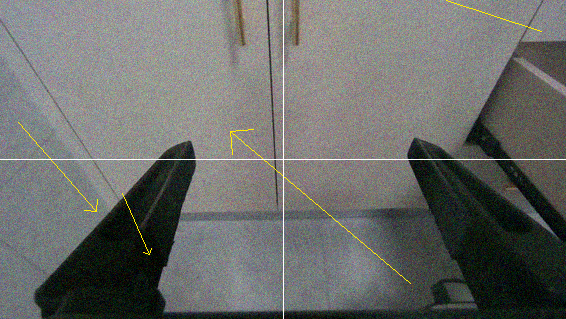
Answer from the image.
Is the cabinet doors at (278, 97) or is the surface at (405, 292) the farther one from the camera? surface at (405, 292)
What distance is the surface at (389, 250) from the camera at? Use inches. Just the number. 31.4
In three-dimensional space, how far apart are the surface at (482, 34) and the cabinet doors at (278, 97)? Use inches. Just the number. 13.7
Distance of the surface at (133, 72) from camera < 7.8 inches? No
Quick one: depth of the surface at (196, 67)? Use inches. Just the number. 18.9
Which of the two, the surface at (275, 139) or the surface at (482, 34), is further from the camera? surface at (275, 139)
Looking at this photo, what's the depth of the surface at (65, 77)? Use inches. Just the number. 18.8
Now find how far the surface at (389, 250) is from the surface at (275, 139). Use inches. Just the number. 18.5
